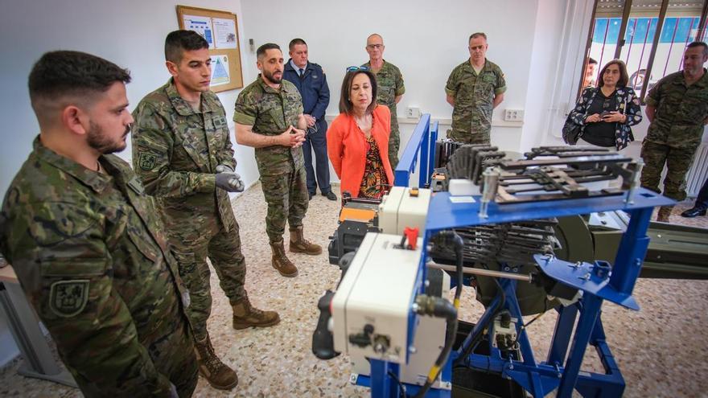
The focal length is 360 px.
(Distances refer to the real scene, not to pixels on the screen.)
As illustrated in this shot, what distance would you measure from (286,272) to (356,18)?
111 inches

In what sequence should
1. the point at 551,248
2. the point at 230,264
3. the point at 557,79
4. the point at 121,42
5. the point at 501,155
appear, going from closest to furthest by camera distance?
1. the point at 501,155
2. the point at 551,248
3. the point at 230,264
4. the point at 121,42
5. the point at 557,79

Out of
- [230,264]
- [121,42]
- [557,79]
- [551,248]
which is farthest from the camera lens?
[557,79]

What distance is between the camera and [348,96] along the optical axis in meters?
2.19

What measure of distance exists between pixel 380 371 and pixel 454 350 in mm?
784

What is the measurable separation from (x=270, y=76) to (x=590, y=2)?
3324 millimetres

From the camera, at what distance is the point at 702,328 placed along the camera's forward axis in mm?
2139

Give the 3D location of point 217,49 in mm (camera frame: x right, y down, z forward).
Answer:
(-1346, -1477, 3590)

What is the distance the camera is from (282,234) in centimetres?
294

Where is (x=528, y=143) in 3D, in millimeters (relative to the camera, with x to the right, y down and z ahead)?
(1999, -637, 4176)

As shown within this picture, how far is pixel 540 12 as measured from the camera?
3662 millimetres

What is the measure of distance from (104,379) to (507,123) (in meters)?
4.02

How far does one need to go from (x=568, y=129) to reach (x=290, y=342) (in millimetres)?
3058

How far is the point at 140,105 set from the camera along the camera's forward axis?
5.11 ft

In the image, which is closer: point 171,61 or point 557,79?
point 171,61

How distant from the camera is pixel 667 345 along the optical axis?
6.62 feet

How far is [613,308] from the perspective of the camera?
229 cm

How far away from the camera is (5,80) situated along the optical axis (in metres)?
1.84

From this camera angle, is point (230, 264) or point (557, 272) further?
point (230, 264)

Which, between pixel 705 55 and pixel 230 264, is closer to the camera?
pixel 230 264

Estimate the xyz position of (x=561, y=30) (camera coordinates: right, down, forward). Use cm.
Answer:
(210, -172, 369)

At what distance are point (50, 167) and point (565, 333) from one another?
68.9 inches

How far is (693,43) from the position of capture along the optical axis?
2.96 metres
